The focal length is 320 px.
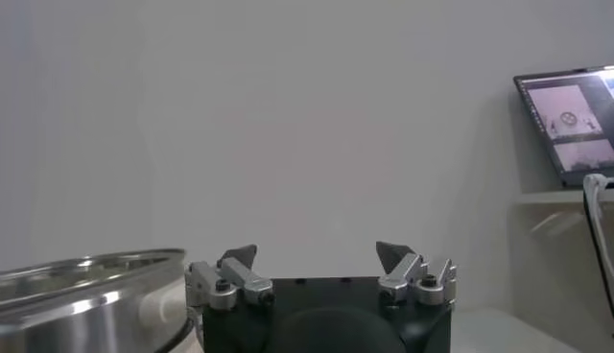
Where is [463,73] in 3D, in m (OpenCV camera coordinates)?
(0.322, -0.226, 0.653)

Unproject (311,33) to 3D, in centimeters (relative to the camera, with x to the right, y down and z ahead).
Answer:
(0.5, -30.6, 64.7)

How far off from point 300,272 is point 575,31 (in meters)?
0.77

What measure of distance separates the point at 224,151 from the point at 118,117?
22.4cm

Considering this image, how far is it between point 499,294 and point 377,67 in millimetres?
518

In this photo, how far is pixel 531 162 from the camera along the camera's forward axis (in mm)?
641

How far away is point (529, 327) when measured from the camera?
52.3 cm

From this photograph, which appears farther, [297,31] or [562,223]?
[297,31]

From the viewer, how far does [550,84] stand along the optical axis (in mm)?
630

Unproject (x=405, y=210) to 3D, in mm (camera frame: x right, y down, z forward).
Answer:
(193, 57, 632)

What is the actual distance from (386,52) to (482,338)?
21.79 inches

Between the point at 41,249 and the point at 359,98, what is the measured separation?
27.54 inches

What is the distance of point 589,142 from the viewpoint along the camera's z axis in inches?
22.92

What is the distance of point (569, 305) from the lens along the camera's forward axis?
0.62m

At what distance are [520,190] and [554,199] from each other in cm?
11.2

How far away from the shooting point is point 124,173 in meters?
0.62

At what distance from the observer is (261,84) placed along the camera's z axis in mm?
638

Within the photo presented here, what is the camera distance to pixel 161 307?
246mm

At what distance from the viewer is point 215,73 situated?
25.07 inches

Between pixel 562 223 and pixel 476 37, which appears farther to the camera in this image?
pixel 476 37
